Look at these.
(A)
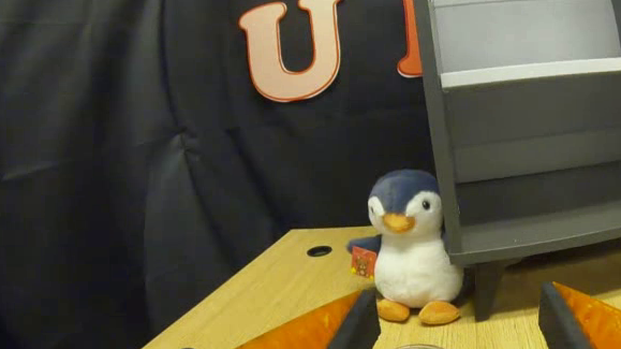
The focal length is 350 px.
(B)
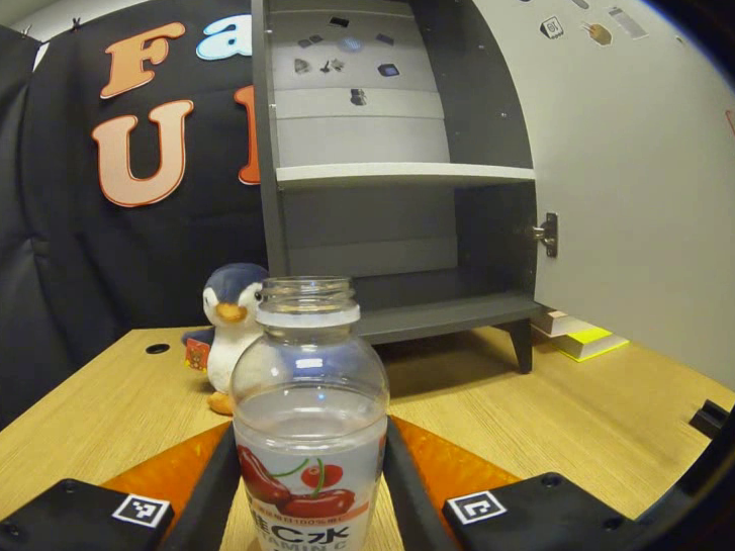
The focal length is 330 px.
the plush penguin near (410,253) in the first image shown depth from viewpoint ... 16.9 in
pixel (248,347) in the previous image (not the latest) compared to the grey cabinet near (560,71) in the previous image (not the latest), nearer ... pixel (248,347) in the previous image (not the latest)
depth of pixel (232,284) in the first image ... 26.4 in
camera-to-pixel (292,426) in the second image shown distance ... 3.8 in
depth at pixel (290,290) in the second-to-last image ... 24.1 in
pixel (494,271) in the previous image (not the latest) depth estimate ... 14.8 in
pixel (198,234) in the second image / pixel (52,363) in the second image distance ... 24.9 in
